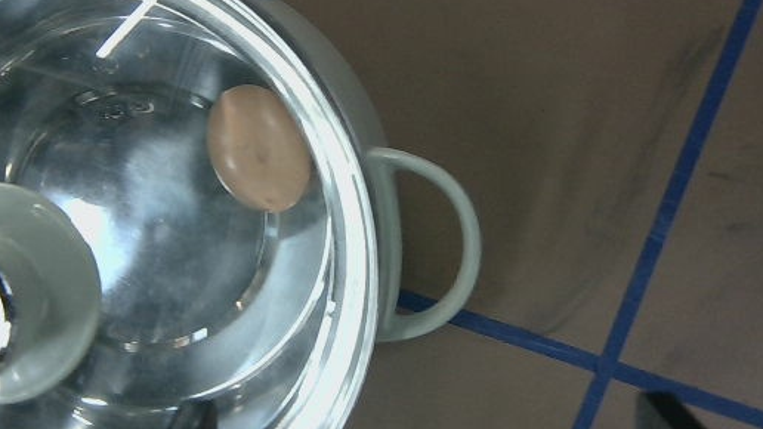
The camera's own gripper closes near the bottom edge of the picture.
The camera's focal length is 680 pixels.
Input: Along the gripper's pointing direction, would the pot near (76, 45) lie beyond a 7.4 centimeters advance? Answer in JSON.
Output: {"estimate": true}
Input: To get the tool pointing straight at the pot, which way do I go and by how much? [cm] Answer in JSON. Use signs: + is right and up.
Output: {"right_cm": -13.7, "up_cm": 9.4}
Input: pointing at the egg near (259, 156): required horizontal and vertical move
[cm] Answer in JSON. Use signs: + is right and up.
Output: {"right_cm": -6.0, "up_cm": 4.6}
